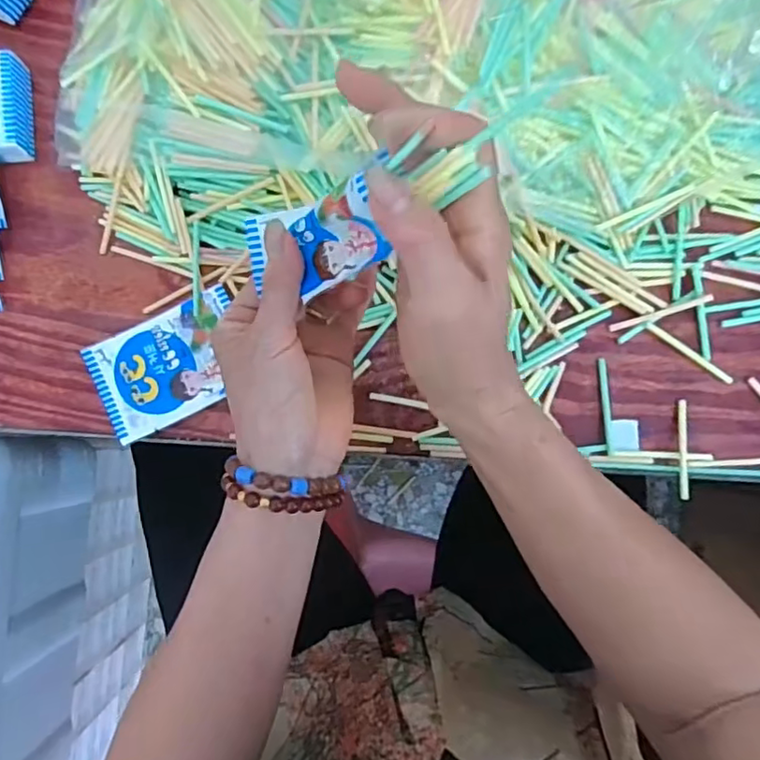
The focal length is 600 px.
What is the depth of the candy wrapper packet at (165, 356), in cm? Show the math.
Endpoints: (87, 370), (230, 300)
Physical span ≈ 10.6 cm
Apparent span = √((230 − 87)² + (370 − 300)²) = 159 px
Distance = focal length × physical span ÷ apparent span = 600 × 10.6 ÷ 159 = 40.0 cm
